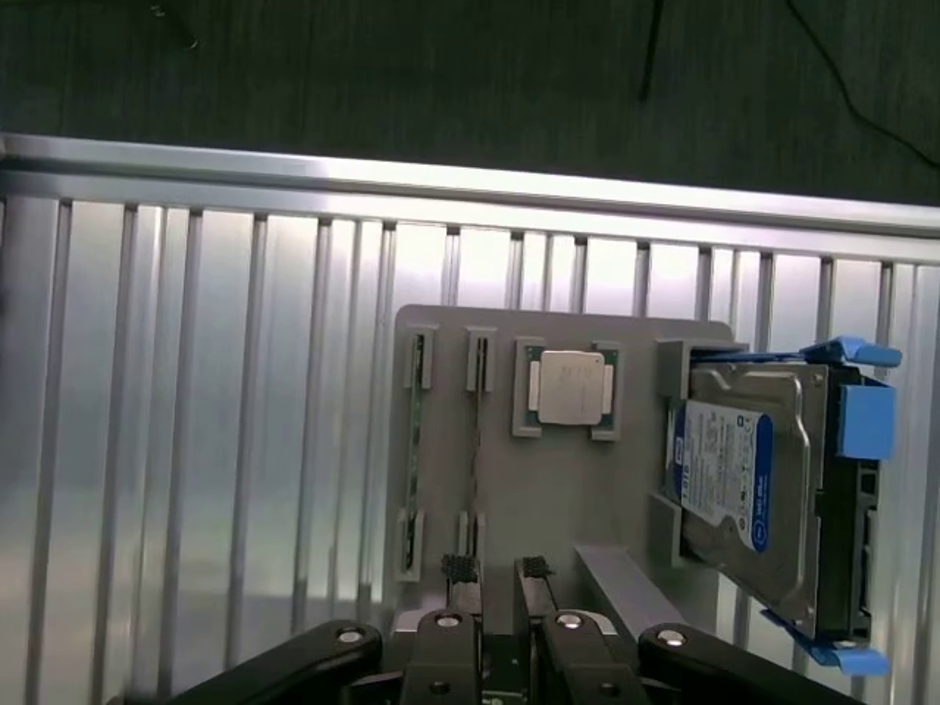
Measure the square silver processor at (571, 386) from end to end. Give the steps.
Physical span ≈ 4.3 cm
Opposite edges: (571, 351), (571, 425)
Span in pixels = 425 − 351 = 74 px
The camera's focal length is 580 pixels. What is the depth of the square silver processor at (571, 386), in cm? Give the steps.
Distance = focal length × physical span ÷ span in pixels = 580 × 4.3 ÷ 74 = 33.7 cm
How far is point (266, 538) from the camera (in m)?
0.353
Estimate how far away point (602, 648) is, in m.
0.097
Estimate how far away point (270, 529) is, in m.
0.354
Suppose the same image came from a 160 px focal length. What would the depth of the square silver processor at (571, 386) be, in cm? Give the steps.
Distance = focal length × physical span ÷ span in pixels = 160 × 4.3 ÷ 74 = 9.3 cm
